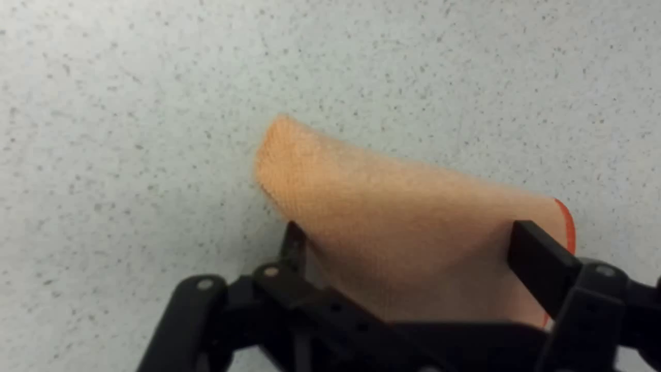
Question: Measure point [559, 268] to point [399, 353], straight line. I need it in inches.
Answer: I'd say 3.2in.

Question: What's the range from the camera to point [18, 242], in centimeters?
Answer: The camera is 14.6cm from point [18, 242].

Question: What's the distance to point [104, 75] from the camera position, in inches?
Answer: 5.6in.

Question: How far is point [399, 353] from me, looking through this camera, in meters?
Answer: Close to 0.075m.

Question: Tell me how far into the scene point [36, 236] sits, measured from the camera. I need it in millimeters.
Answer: Roughly 147mm from the viewpoint.

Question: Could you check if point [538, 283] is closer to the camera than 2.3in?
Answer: No

